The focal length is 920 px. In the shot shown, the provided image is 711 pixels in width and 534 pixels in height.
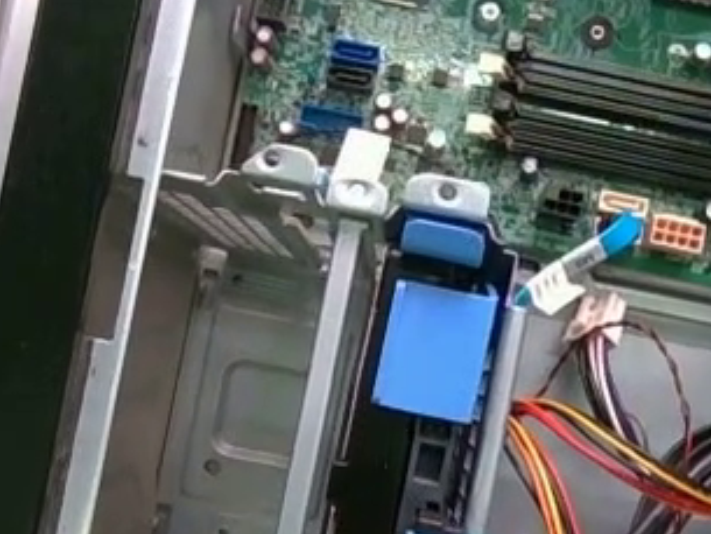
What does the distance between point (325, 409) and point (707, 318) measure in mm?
197

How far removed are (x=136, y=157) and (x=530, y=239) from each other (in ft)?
0.587

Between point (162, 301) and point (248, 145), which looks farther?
point (248, 145)

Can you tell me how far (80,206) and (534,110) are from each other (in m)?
0.193

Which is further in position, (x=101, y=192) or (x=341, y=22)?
(x=341, y=22)

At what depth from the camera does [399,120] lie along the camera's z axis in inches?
12.81

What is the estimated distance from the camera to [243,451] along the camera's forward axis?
338 mm

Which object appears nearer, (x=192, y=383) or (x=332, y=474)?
(x=332, y=474)

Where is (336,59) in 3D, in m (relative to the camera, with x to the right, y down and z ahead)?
(-0.006, -0.071, 0.331)

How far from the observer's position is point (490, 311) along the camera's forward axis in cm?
18.6

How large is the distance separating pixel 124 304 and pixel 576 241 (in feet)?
0.629

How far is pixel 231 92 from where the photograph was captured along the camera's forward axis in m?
0.330

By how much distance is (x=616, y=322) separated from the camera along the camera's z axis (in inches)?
11.77

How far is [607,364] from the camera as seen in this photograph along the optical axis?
1.019 ft

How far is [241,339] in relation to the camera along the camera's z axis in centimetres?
34.2

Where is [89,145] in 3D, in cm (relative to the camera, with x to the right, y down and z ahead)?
(-4.9, -2.2, 17.7)

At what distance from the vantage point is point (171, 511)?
33.6 centimetres

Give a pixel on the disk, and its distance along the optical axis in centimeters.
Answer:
(432,360), 18.5 centimeters
